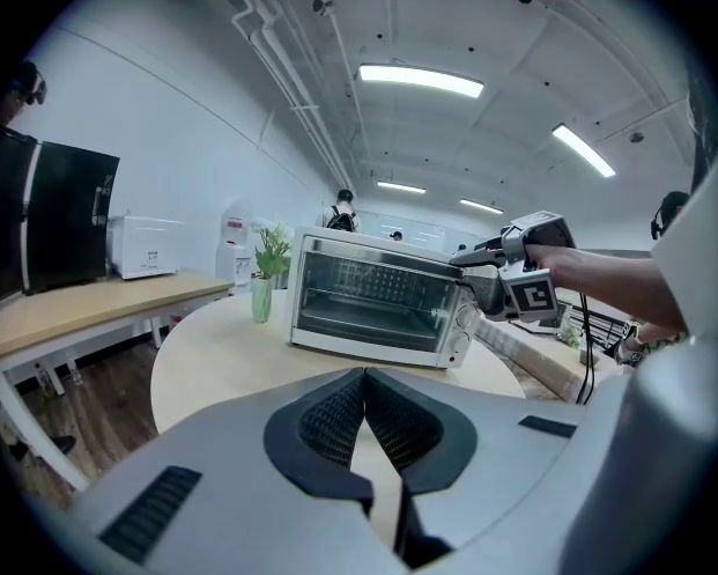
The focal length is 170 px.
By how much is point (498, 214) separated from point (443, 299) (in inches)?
278.74

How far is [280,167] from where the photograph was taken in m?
2.46

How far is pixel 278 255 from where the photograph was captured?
1.435 ft

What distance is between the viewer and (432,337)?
14.90 inches

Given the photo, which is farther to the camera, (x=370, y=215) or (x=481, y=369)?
(x=370, y=215)

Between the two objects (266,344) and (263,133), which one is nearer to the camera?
(266,344)

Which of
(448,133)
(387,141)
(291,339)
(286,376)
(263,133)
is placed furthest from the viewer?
(387,141)

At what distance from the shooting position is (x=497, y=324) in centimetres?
96.9

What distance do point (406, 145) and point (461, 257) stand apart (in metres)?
5.26

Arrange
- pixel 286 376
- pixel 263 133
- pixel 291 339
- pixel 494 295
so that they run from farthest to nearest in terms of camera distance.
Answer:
pixel 263 133 → pixel 291 339 → pixel 286 376 → pixel 494 295

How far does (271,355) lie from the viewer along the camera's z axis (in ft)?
1.20

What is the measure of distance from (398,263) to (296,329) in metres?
0.27

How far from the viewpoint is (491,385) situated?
1.174ft

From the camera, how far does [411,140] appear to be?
140.16 inches

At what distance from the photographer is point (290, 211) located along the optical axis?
3159 mm

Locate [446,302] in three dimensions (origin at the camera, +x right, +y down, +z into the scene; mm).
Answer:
(197, 35, 366)

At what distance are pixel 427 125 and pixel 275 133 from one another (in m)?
3.16

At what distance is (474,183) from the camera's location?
459.0 cm

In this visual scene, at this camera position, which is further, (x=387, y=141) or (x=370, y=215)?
(x=370, y=215)

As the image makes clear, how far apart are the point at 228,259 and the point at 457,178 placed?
6404mm

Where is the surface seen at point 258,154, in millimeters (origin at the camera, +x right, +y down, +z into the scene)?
(-1437, -1860, 1916)

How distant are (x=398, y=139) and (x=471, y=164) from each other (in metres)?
2.24

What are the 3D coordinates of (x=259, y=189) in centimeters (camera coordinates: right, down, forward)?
(-147.5, -143.5, 218.4)
